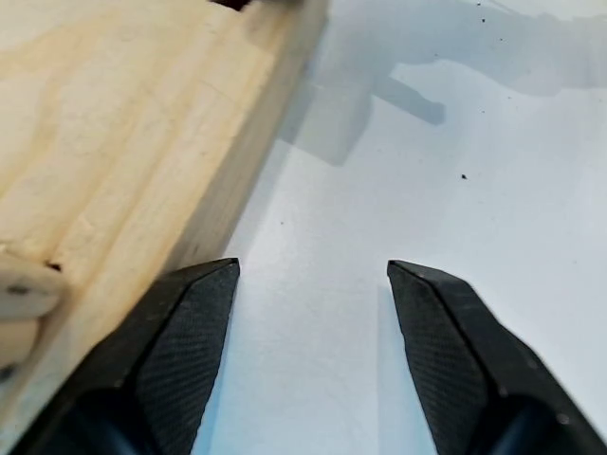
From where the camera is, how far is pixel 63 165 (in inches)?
3.64

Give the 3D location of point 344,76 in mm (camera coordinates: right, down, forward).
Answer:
(19, -91, 153)

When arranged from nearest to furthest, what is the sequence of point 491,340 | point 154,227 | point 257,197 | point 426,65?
point 491,340 < point 154,227 < point 257,197 < point 426,65

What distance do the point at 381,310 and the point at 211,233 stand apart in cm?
6.8

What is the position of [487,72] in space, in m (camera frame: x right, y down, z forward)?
(0.105, -0.102, 0.168)

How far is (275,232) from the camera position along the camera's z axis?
0.114m

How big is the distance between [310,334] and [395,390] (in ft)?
0.110

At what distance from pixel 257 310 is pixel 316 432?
0.042 meters

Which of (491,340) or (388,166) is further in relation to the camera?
(388,166)

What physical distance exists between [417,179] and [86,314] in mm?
131

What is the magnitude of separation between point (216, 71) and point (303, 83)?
0.175 feet

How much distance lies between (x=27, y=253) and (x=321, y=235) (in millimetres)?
92

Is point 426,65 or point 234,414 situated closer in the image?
point 234,414

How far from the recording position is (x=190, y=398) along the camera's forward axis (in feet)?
0.220

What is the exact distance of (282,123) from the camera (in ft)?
0.446

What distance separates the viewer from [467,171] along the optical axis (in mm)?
138

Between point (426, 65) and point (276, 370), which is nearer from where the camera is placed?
point (276, 370)

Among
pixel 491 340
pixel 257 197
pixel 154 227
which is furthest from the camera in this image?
pixel 257 197

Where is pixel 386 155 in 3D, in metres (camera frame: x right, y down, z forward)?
(0.037, -0.043, 0.136)

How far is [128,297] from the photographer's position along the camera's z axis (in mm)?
78

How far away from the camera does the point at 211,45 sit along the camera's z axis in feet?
0.373

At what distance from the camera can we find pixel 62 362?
69mm

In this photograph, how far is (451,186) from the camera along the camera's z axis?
133mm
